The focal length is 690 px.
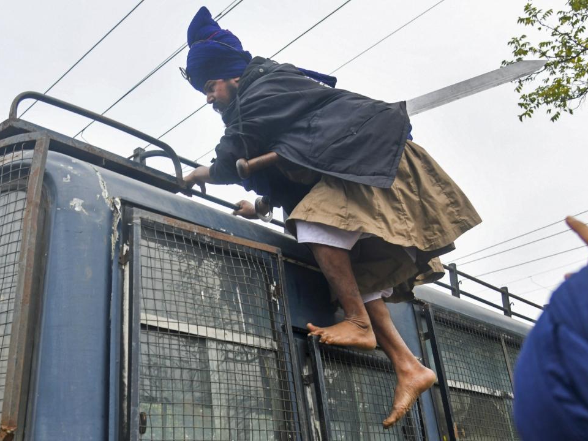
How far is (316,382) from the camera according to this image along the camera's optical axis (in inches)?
96.2

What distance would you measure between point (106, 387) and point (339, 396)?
1007 millimetres

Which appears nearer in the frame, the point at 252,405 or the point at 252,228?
the point at 252,405

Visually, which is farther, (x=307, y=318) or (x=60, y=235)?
(x=307, y=318)

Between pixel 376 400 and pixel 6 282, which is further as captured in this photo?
pixel 376 400

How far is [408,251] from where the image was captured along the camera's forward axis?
9.07 feet

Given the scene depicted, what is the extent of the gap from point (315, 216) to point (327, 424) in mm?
737

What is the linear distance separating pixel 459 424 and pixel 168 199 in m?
1.72

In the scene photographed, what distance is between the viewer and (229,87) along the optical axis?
9.75 ft

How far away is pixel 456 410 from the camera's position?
10.6 ft

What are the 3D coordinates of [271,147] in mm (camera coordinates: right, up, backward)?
(-90, 283, -2698)

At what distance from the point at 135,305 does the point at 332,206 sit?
900 mm

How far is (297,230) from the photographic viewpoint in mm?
2630

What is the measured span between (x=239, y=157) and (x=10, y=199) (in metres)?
0.90

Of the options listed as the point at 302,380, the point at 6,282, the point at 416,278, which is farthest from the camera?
the point at 416,278

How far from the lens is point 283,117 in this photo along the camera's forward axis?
2678 millimetres

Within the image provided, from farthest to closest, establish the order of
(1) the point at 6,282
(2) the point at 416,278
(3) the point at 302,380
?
1. (2) the point at 416,278
2. (3) the point at 302,380
3. (1) the point at 6,282

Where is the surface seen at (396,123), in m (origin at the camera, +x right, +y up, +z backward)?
(0.40, 0.38, -2.70)

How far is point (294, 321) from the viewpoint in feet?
8.56

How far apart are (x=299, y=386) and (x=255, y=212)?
0.83 metres

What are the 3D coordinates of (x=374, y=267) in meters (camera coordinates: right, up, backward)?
(0.33, -0.19, -2.82)

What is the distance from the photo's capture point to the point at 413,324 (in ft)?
10.8

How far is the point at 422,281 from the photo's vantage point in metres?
3.05
